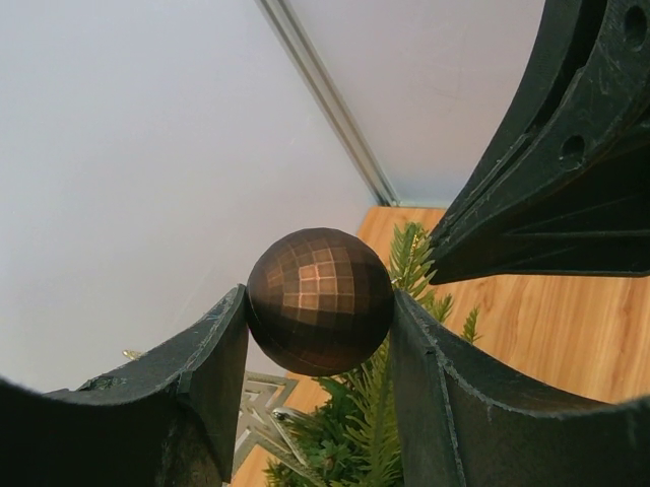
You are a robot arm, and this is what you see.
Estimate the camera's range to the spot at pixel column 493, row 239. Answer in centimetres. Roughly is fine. 15
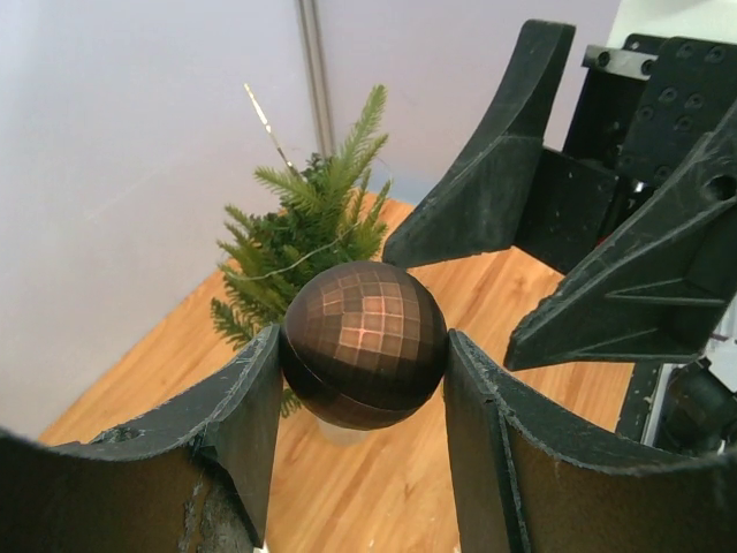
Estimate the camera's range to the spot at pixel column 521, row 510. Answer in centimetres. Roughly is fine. 7
